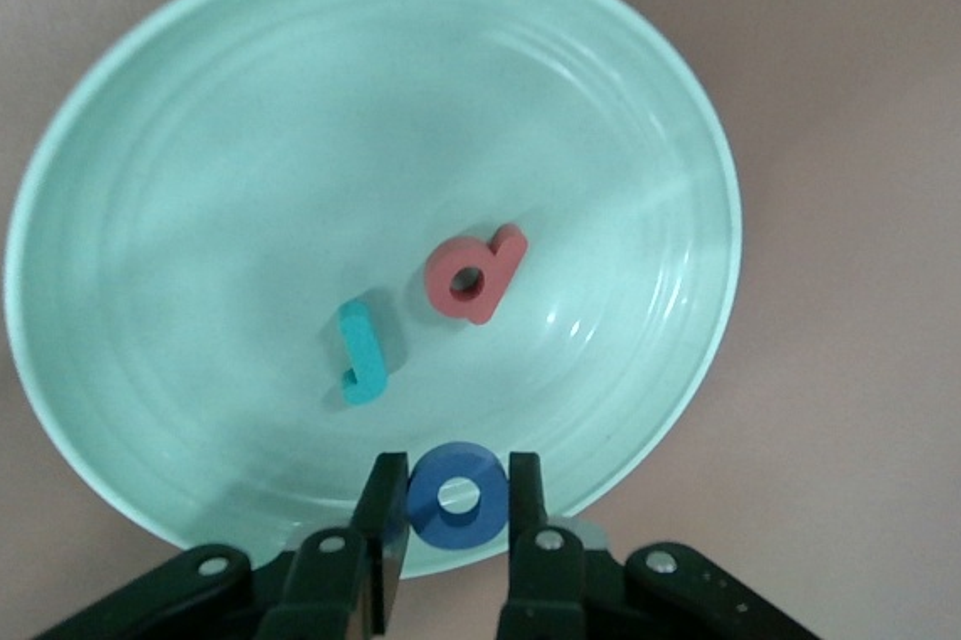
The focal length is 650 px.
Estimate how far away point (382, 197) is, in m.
0.186
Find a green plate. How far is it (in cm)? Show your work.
Location: (155, 135)
Edges: (6, 297), (735, 183)
Apparent size = sqrt((735 - 6)**2 + (297 - 183)**2) = 738 px
Real size ~ 18.8 cm
Depth = focal length * real size / apparent size = 650 * 18.8 / 738 = 16.6 cm
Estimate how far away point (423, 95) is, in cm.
17.7
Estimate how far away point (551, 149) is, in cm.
19.2
